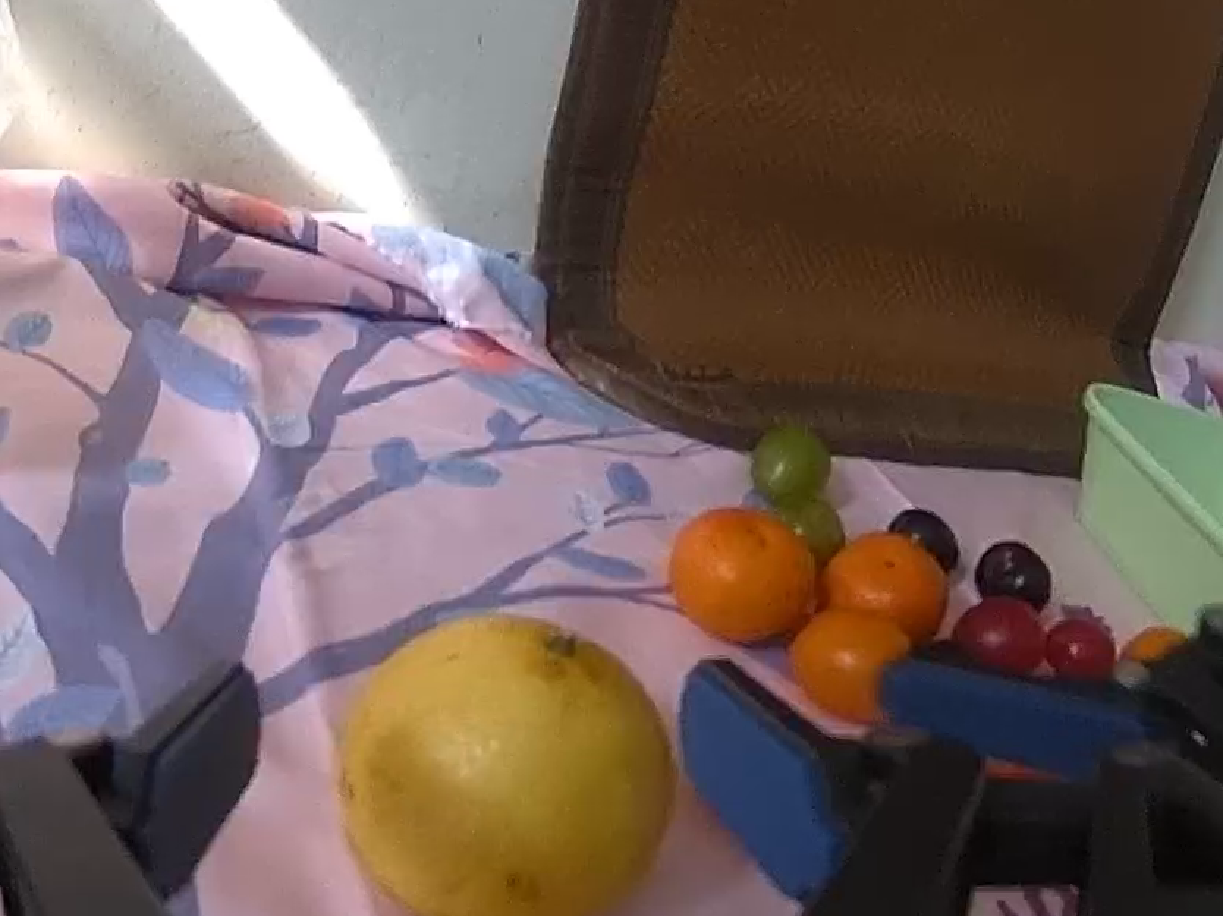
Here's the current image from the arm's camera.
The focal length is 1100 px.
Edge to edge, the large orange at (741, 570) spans 0.042 metres.
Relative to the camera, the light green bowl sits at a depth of 0.345 metres.
